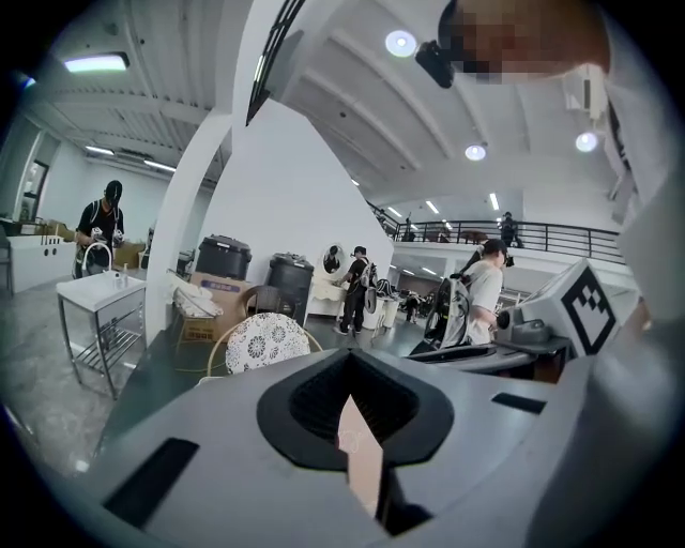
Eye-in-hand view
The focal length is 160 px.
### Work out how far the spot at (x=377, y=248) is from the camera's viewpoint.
Around 12.0 feet

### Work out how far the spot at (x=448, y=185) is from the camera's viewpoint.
Around 15.7 feet

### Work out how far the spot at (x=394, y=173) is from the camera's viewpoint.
Around 19.8 feet

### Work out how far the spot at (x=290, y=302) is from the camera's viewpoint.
Around 5.8 feet

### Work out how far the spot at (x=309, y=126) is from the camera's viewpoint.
Around 7.7 feet

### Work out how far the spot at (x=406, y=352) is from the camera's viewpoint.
Around 8.4 feet

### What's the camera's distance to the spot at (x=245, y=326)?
Around 2.1 feet

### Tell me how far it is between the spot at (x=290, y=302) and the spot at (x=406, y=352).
Around 7.0 feet

